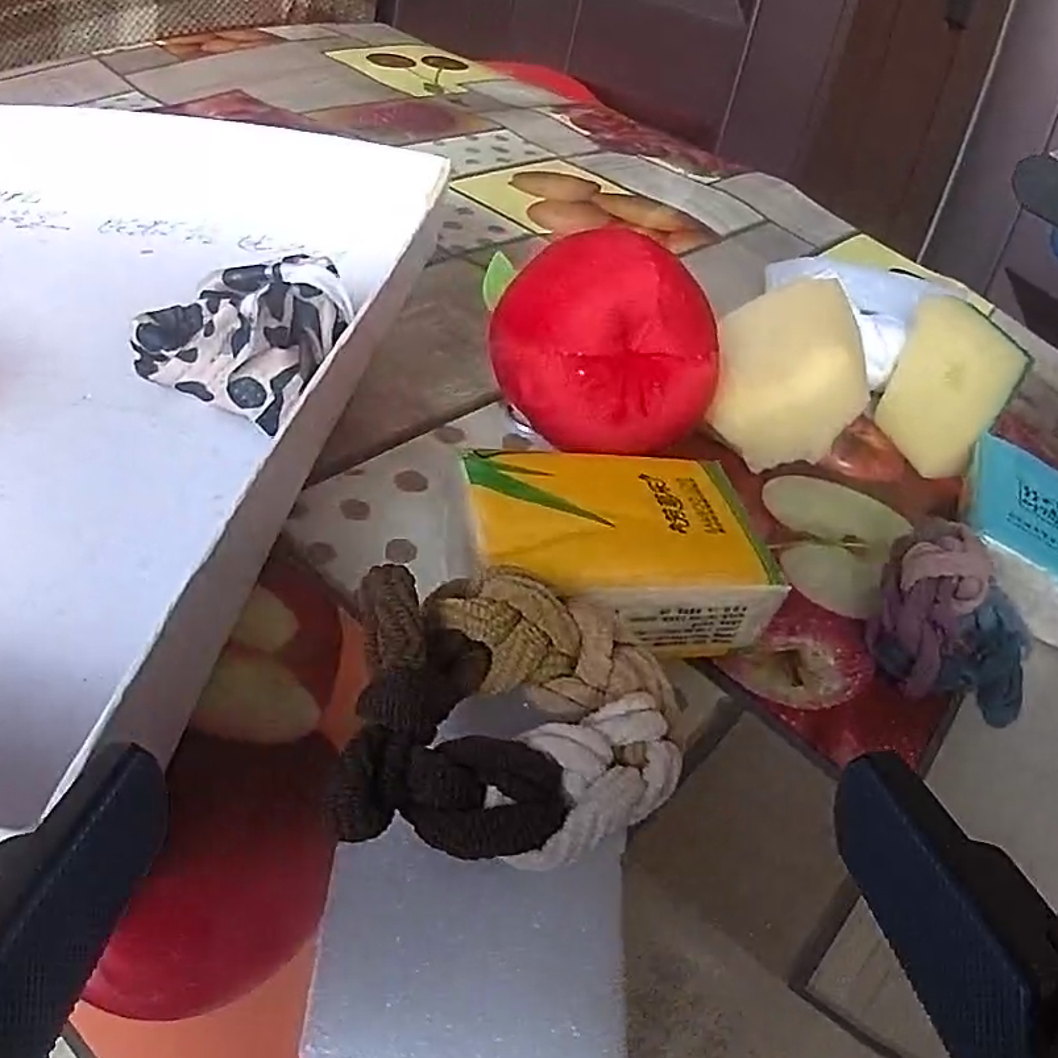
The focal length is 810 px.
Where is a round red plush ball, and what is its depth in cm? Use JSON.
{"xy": [601, 337], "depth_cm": 21.3}
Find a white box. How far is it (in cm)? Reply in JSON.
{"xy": [37, 575], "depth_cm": 16.9}
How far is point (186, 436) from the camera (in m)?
0.214
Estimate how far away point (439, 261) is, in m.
0.328
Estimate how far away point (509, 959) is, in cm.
11.5
